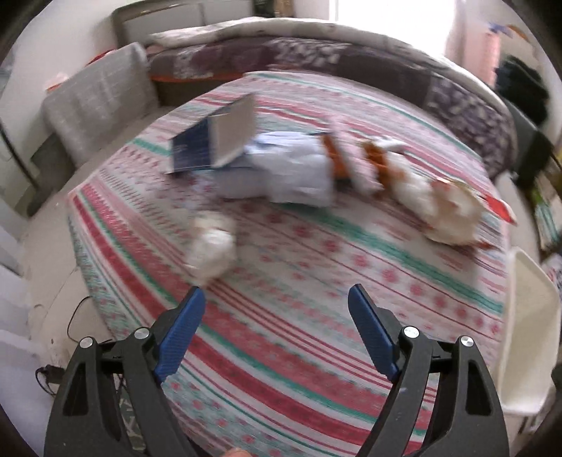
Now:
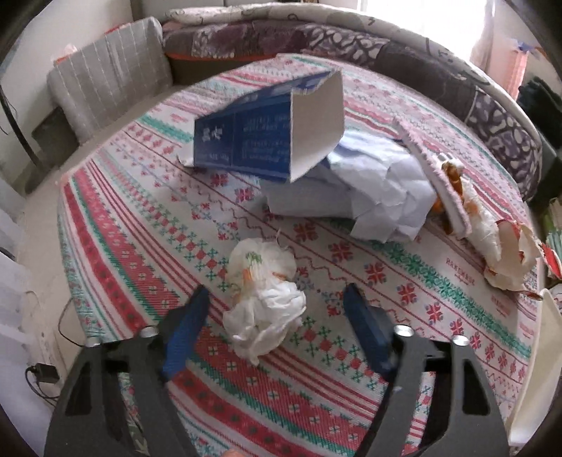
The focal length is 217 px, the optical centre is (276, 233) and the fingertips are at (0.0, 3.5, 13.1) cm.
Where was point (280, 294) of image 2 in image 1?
[214, 235]
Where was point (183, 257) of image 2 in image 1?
[166, 233]
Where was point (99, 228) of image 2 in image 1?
[106, 223]
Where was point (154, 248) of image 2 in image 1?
[147, 231]
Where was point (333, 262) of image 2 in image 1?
[268, 225]
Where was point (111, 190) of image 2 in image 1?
[114, 197]
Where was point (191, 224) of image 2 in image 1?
[171, 212]
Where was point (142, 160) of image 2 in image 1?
[136, 173]
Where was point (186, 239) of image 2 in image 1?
[168, 222]
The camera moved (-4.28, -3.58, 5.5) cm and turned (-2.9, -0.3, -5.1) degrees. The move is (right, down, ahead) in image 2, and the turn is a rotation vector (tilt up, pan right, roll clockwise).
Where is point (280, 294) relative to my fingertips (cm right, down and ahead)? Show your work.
Match in image 1: (214, 235)
Lens distortion: small
With the camera's turn undone = (214, 235) rotated by (2.9, 0.3, 5.1) degrees = (216, 219)
Parallax in y = 219 - 294 = -75 px
Pixels from centre = 219 - 233 = -14 px
Depth = (focal length · move down - pixels from centre · move ahead) / parallax = (217 · (-3.58) - (-14) · 5.5) / (-75) = (-776.86 - (-77)) / (-75) = -699.86 / (-75) = 9.3 cm
Right of the camera = (x - centre x) · depth / focal length = (280 - 276) · 9.3 / 217 = 0.2 cm
Down from the camera = (y - centre y) · depth / focal length = (294 - 233) · 9.3 / 217 = 2.6 cm
Offset = (right, down, depth) - fingertips = (0.2, 2.6, 9.3) - (0.0, 3.5, 13.1) = (0.2, -0.9, -3.8) cm
Between the fingers? maybe
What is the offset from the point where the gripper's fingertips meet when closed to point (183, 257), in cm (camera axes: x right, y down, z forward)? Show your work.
Match in image 1: (166, 233)
Lens distortion: small
With the camera's turn undone = (166, 233) rotated by (2.9, 0.3, 5.1) degrees = (168, 212)
Parallax in y = 212 - 257 = -45 px
Pixels from centre = 212 - 233 = -21 px
Depth = (focal length · move down - pixels from centre · move ahead) / parallax = (217 · (-3.58) - (-21) · 5.5) / (-45) = (-776.86 - (-115.5)) / (-45) = -661.36 / (-45) = 14.7 cm
Right of the camera ≈ -6.8 cm
Down from the camera ≈ 1.7 cm
Offset = (right, down, depth) - fingertips = (-6.8, 1.7, 14.7) - (0.0, 3.5, 13.1) = (-6.8, -1.8, 1.6) cm
Between the fingers? no
